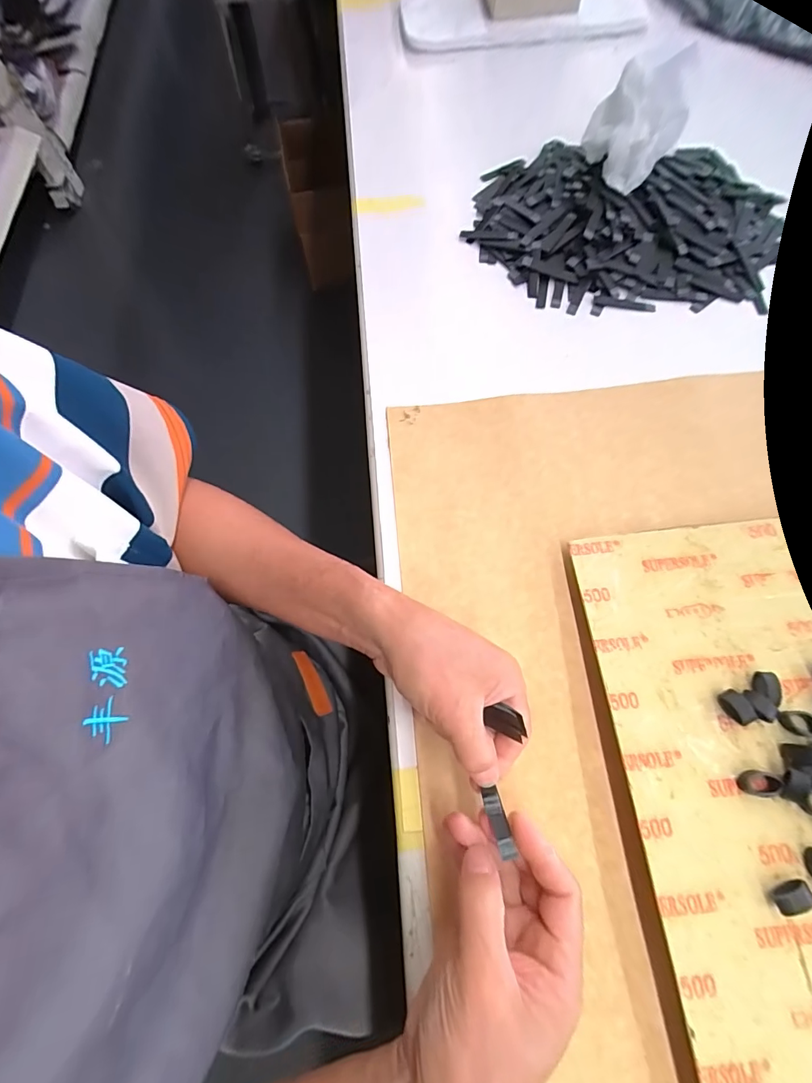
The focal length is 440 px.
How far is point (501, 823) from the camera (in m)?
0.24
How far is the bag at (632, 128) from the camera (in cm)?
41.8
